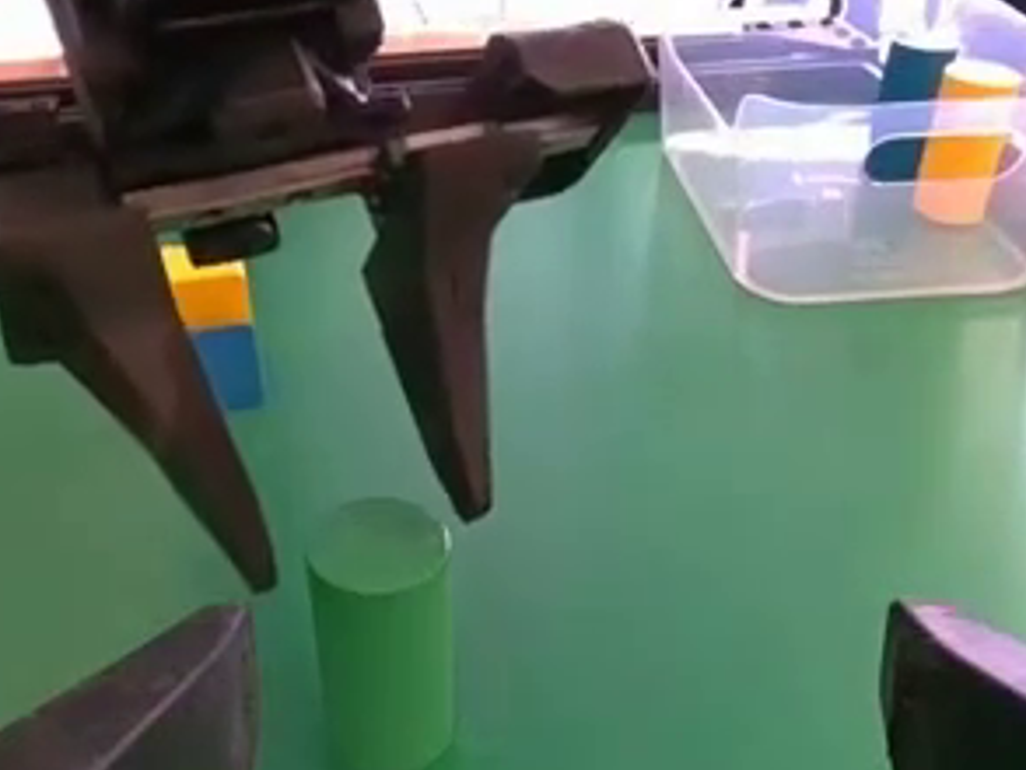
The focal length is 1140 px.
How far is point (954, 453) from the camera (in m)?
0.364
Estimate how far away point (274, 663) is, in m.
0.293
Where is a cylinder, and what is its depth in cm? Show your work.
Pixel: (379, 635)
Edge pixels: (315, 640), (452, 635)
Apparent size = √((452 − 315)² + (640 − 635)²) = 137 px
Physical size ≈ 2.9 cm
Depth = focal length × physical size / apparent size = 1140 × 2.9 / 137 = 24.1 cm
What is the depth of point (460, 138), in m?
0.246
